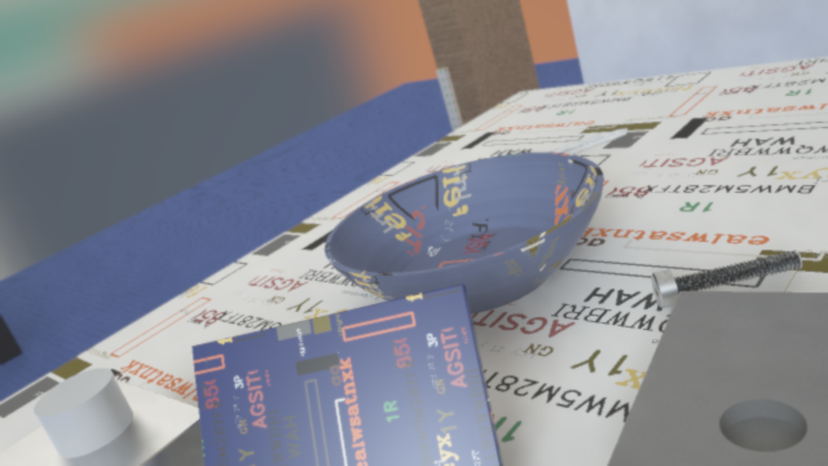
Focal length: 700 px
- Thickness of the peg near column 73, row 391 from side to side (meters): 0.029
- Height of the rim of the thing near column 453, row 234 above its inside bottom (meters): 0.035
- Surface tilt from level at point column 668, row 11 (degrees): 90
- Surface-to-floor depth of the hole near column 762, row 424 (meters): 0.006
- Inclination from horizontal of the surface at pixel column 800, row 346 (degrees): 0
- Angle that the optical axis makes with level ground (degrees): 21
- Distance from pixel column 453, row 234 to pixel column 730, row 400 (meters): 0.228
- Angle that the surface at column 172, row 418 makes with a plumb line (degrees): 90
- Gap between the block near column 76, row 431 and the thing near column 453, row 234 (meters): 0.090
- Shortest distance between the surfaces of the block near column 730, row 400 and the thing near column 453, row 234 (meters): 0.058
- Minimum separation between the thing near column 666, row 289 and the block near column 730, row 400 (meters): 0.021
